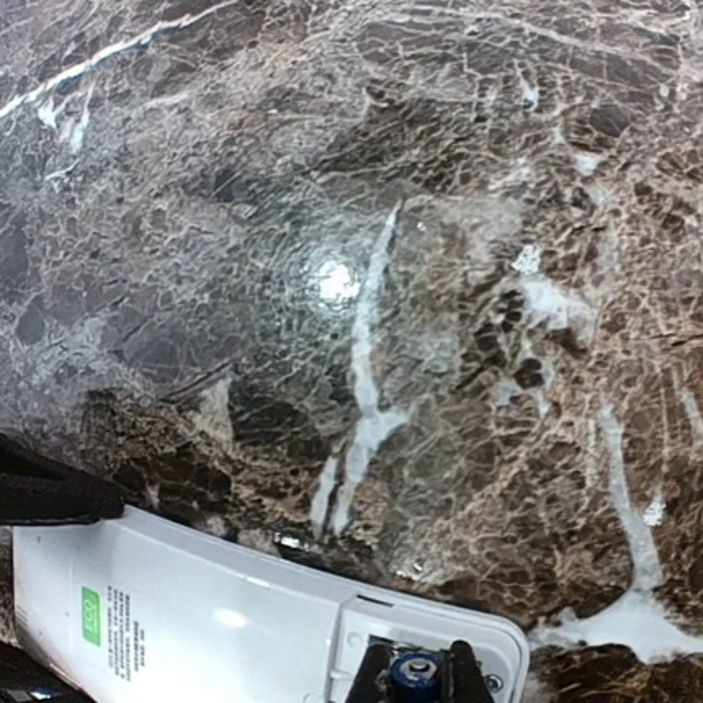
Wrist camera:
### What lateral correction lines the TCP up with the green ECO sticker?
Left 3.1 in.

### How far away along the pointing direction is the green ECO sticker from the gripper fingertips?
0.7 in.

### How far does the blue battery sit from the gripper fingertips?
0.5 in.

